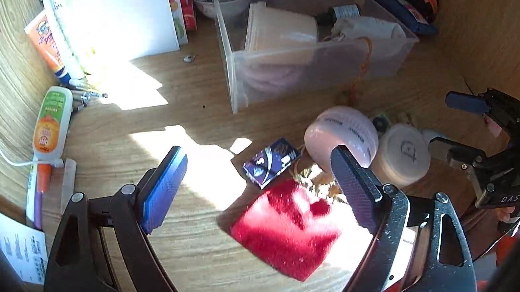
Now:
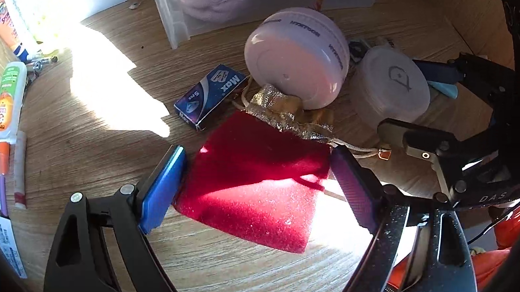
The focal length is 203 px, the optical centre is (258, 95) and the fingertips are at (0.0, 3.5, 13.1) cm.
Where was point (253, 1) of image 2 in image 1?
[302, 77]
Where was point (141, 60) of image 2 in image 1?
[204, 119]
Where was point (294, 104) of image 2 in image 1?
[329, 179]
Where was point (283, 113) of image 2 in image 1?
[320, 184]
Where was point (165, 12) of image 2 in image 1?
[233, 86]
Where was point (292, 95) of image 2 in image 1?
[330, 173]
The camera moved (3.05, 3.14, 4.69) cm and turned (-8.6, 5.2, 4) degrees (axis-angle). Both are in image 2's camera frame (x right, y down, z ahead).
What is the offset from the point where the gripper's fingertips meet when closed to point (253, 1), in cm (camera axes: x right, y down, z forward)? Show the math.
In image 1: (302, 77)
Lens distortion: too large to triangulate
Depth ≈ 16.0 cm
Right of the camera ≈ -0.5 cm
Down from the camera ≈ -8.0 cm
From the fingertips = (right, down, depth) − fingertips = (-0.5, -8.0, 16.0) − (0.0, 3.5, 13.1) = (-0.5, -11.5, 2.9) cm
Between the fingers? no
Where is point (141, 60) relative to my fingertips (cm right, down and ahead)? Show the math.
In image 1: (204, 119)
Lens distortion: too large to triangulate
Depth ≈ 16.2 cm
Right of the camera ≈ -10.7 cm
Down from the camera ≈ -3.2 cm
From the fingertips = (right, down, depth) − fingertips = (-10.7, -3.2, 16.2) − (0.0, 3.5, 13.1) = (-10.7, -6.7, 3.1) cm
Between the fingers? no
